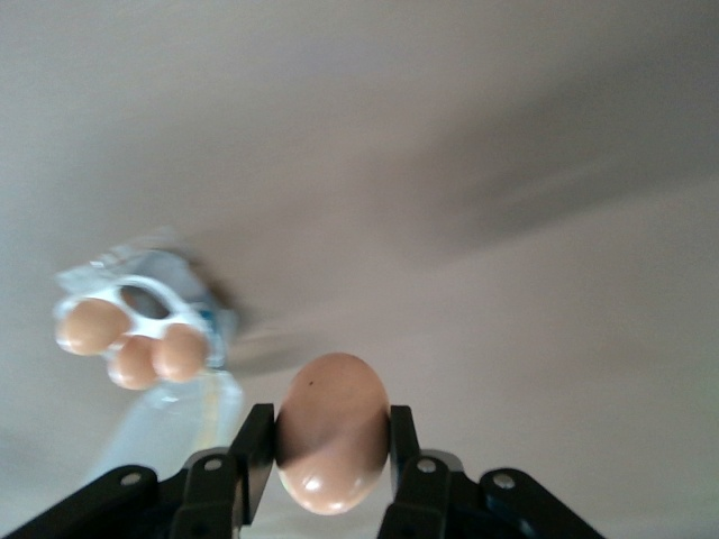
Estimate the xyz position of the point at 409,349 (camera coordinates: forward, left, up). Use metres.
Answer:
(0.358, -0.039, -0.065)

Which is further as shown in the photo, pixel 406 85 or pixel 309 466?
pixel 406 85

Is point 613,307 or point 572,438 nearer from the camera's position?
point 613,307

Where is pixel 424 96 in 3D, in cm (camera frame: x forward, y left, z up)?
(22.2, -3.2, 9.0)

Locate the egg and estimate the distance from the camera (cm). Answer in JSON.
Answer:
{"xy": [331, 431], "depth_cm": 13.9}

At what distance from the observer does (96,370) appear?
442 millimetres

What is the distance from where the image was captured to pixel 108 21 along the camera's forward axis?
215 mm

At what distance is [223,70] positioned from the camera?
0.225 meters

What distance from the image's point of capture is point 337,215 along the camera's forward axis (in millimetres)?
277

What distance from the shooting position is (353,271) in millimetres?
308

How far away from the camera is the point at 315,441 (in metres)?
0.138

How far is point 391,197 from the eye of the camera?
0.867 feet

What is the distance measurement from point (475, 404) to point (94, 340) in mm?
318

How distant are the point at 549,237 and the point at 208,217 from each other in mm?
222

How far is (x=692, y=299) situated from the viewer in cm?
28.8

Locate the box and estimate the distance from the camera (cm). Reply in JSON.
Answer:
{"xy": [145, 294], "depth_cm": 32.0}

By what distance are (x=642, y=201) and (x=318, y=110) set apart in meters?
0.190

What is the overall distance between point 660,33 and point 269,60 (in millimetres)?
182

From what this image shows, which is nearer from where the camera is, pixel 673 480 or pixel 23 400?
pixel 673 480
